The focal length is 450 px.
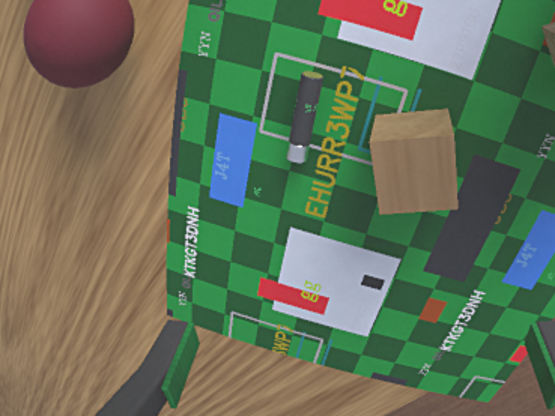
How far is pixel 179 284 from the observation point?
0.990 ft

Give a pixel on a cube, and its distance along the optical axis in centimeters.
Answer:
(414,161), 17.6 centimeters

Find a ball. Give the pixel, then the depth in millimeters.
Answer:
[78,30], 172 millimeters

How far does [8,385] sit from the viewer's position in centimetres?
52.2

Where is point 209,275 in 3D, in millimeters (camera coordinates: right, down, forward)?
(-45, 44, 289)

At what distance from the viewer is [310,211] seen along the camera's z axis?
0.243 meters

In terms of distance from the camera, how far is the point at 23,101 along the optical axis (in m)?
0.263

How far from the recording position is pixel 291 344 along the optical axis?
0.304 meters

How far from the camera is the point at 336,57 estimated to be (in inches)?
7.77

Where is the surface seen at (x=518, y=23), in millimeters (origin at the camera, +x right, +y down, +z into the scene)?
(103, -82, 165)

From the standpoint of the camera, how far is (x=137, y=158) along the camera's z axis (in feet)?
0.850

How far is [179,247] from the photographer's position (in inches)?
11.16

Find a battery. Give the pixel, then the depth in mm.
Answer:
(304, 116), 205 mm
